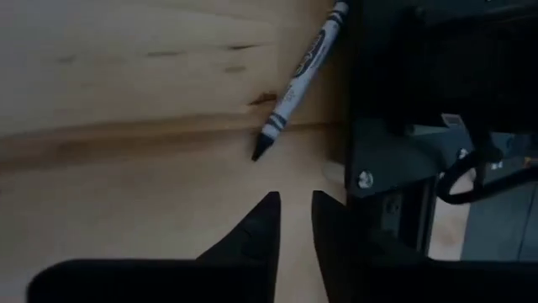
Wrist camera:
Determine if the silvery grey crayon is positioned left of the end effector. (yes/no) No.
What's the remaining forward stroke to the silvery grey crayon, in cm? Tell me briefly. 4.2 centimeters ahead.
